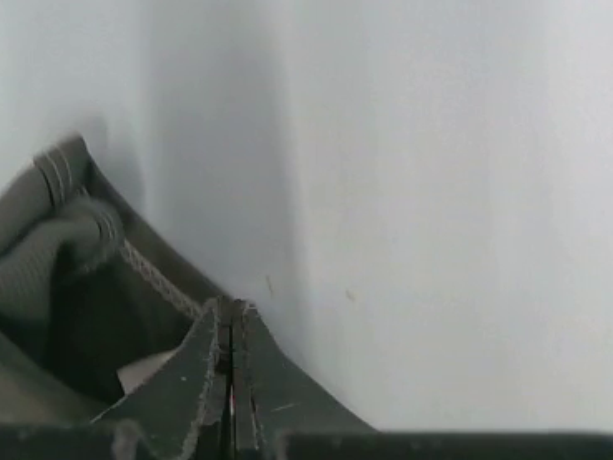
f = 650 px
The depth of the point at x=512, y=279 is 0.166 meters.
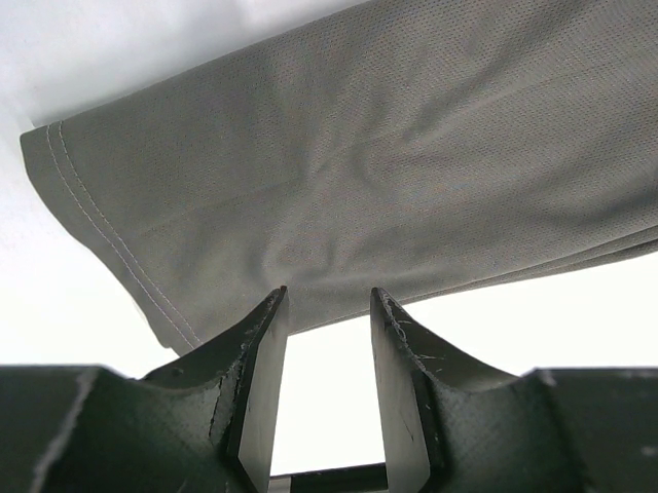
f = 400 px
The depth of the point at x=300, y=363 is 0.270 meters.
